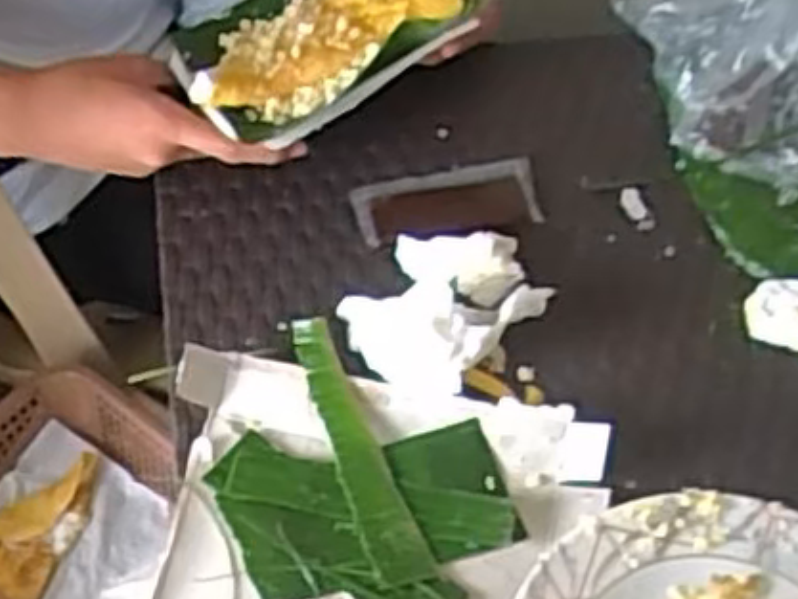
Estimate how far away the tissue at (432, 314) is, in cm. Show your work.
Edges: (369, 373), (509, 236)
Physical size ≈ 11.5 cm
Size in the image = √((509 - 369)² + (373 - 236)²) = 196 px
Focal length ≈ 1230 px
Depth = focal length · physical size / size in the image = 1230 · 11.5 / 196 = 72.2 cm
